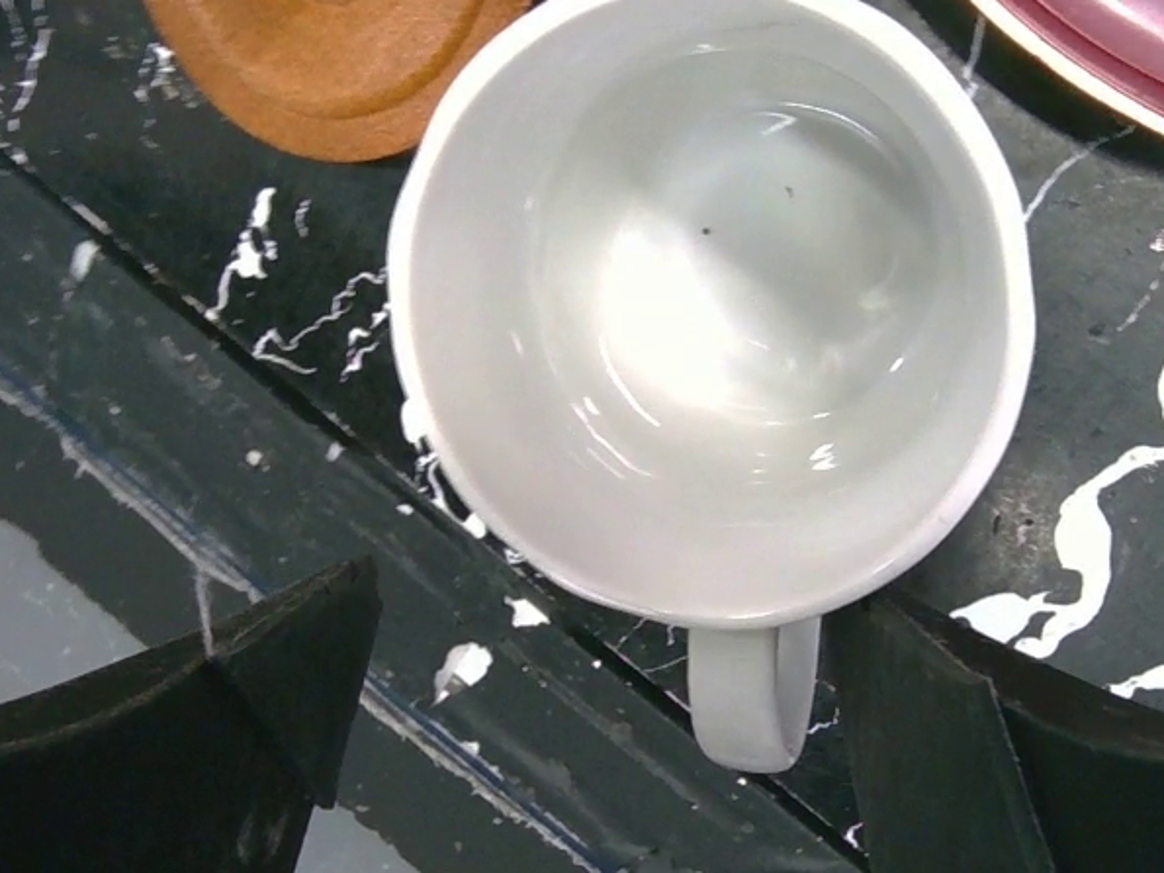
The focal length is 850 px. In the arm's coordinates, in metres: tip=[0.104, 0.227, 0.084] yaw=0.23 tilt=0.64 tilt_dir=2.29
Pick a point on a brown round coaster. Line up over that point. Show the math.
Brown round coaster: pixel (323, 73)
Where the gripper would land: (699, 463)
Error right in the image ≈ -0.089 m
Error up in the image ≈ 0.093 m
Image right, in the arm's axes = (cos(yaw), sin(yaw)) = (cos(0.23), sin(0.23)) = (0.974, 0.228)
Image up, in the arm's axes = (-sin(yaw), cos(yaw)) = (-0.228, 0.974)
Move = error right · image right + error up · image up = -0.089 · (0.974, 0.228) + 0.093 · (-0.228, 0.974) = (-0.108, 0.070) m
Goal = tip + move = (0.104, 0.227) + (-0.108, 0.070) = (-0.004, 0.297) m
Distance to move = √((-0.108)² + 0.070²) = 0.129 m
Lined up to begin with (within 0.02 m)? 0.129 ≥ 0.02, so no
